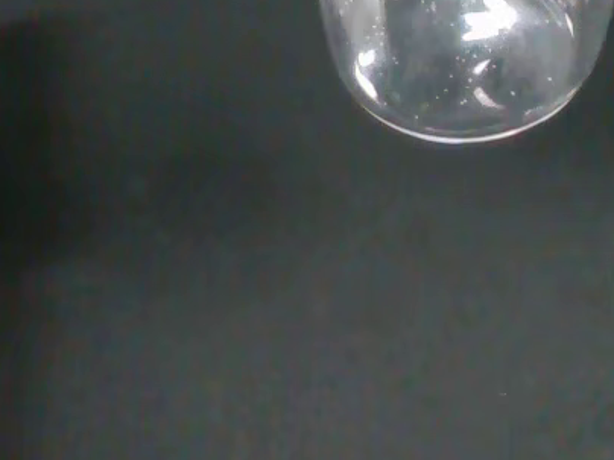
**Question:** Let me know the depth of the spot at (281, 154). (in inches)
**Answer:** I'd estimate 15.0 in.

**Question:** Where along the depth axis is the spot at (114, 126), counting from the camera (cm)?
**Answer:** Somewhere near 40.4 cm.

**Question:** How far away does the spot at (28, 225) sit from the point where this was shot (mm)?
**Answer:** The camera is 377 mm from the spot at (28, 225).

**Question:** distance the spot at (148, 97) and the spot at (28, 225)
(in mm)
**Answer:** Roughly 79 mm.

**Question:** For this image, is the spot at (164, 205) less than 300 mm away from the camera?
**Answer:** Nope

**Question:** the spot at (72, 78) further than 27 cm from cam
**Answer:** Yep

